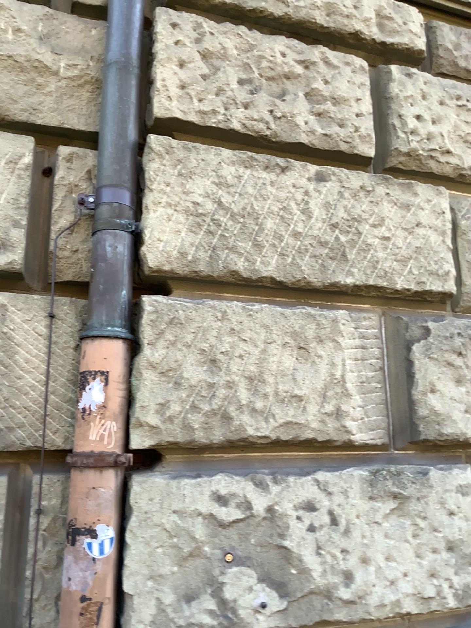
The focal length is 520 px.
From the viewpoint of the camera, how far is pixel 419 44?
6.98 ft

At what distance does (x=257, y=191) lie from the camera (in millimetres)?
1704

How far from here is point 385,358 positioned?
1844mm

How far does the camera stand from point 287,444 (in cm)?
162

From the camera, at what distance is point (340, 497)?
157 cm

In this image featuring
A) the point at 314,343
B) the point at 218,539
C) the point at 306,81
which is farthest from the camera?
the point at 306,81

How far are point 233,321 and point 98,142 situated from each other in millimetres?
723

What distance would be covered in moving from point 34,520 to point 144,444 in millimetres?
356

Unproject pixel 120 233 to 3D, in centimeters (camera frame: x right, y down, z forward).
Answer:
(-35, -22, 157)

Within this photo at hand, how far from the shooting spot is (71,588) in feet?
4.21

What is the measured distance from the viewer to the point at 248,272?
1.65 metres

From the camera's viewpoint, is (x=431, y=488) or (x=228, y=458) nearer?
(x=228, y=458)

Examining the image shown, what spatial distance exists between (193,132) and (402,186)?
80 centimetres

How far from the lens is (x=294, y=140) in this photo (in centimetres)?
182

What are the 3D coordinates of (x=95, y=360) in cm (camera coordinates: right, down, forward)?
(-38, 15, 143)

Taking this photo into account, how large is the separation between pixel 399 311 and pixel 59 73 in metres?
1.44

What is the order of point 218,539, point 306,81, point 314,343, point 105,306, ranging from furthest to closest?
point 306,81 → point 314,343 → point 105,306 → point 218,539

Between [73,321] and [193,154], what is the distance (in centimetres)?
64

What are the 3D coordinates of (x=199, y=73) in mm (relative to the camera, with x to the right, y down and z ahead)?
(-120, -782, 1737)

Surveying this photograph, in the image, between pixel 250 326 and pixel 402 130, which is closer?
pixel 250 326

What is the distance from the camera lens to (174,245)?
5.15 feet

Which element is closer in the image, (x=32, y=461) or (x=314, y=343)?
(x=32, y=461)

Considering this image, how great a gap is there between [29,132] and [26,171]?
16 centimetres
